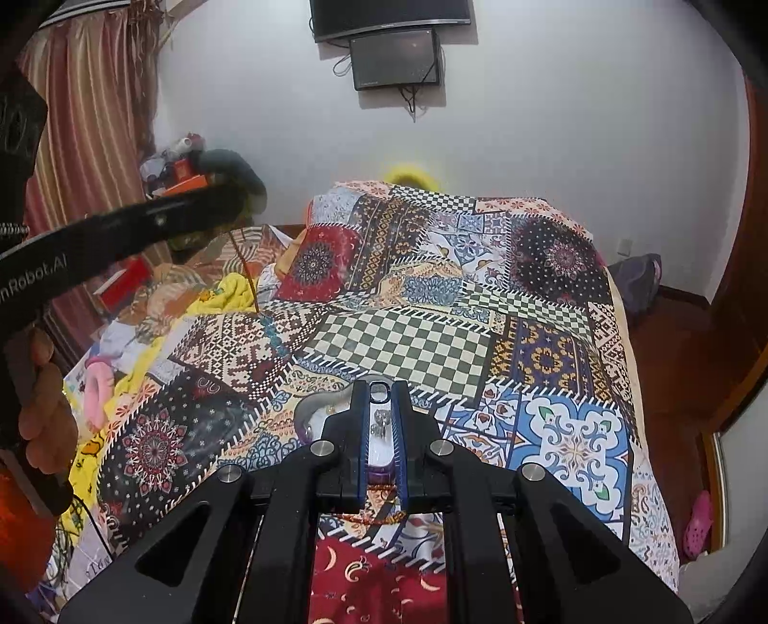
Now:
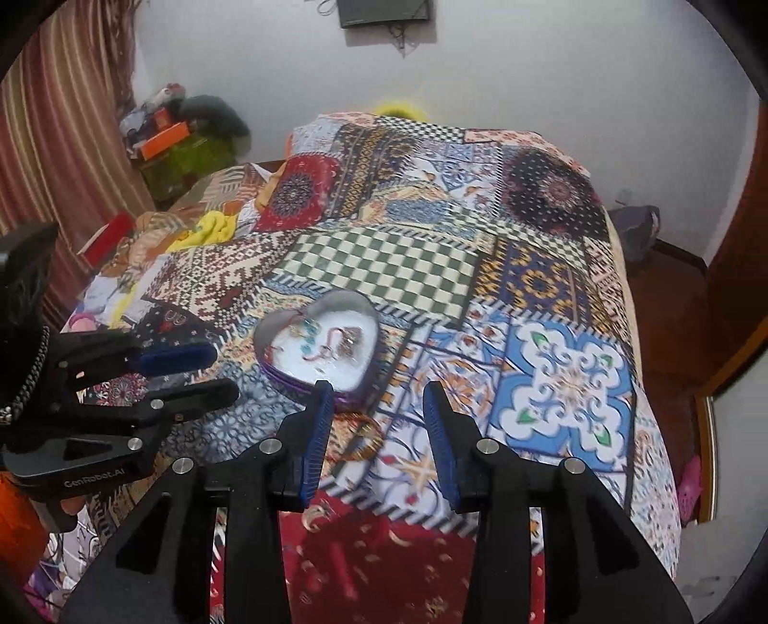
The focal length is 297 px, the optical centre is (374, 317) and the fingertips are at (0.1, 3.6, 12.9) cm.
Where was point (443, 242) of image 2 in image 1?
[460, 325]
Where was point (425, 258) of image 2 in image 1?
[444, 341]
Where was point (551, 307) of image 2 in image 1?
[557, 382]
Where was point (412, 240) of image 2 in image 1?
[431, 324]
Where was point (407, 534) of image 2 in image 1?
[434, 581]
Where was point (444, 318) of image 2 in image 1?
[462, 397]
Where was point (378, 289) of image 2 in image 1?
[402, 371]
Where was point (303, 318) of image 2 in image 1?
[338, 399]
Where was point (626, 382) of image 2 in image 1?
[623, 443]
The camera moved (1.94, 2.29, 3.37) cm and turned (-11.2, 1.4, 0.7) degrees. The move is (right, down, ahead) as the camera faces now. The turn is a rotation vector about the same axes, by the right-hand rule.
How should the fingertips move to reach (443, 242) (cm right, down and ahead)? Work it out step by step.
Same point in image 1: (460, 325)
Lens distortion: too large to triangulate
Estimated depth ≈ 31.7 cm
Right of the camera ≈ 7.7 cm
Down from the camera ≈ -8.3 cm
From the fingertips = (right, down, depth) - fingertips = (7.7, -8.3, 31.7) - (0.1, 3.6, 12.9) = (7.6, -11.9, 18.8) cm
Between the fingers? no
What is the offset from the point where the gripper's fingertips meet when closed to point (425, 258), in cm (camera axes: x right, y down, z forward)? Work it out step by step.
Same point in image 1: (444, 341)
Lens distortion: too large to triangulate
Estimated depth ≈ 30.6 cm
Right of the camera = (x - centre x) × depth / focal length = (425 - 374) × 30.6 / 297 = 5.3 cm
Down from the camera = (y - centre y) × depth / focal length = (258 - 317) × 30.6 / 297 = -6.1 cm
From the fingertips = (right, down, depth) - fingertips = (5.3, -6.1, 30.6) - (0.1, 3.6, 12.9) = (5.2, -9.7, 17.7) cm
Between the fingers? no
